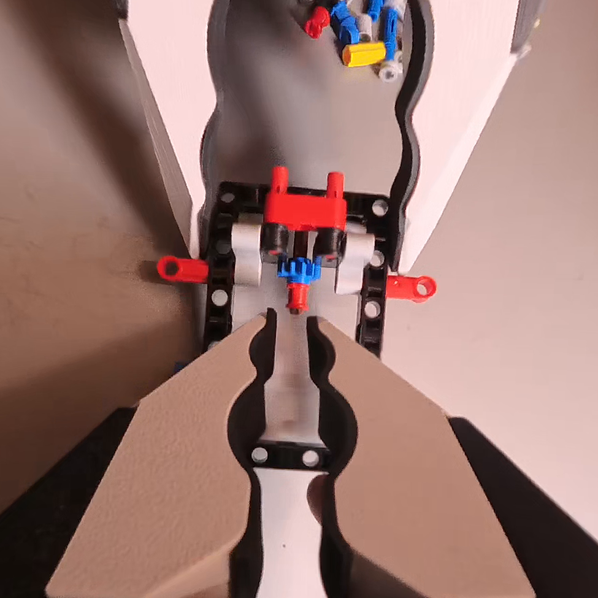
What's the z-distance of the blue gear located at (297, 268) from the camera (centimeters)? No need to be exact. The depth is 15 cm.
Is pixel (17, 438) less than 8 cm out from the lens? No
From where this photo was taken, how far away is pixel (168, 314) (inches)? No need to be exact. Approximately 6 in.
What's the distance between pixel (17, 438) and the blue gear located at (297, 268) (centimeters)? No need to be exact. 10 cm
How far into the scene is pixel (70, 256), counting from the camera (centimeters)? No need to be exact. Roughly 16 cm from the viewpoint.
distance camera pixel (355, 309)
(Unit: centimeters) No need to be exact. Looks like 19 cm.
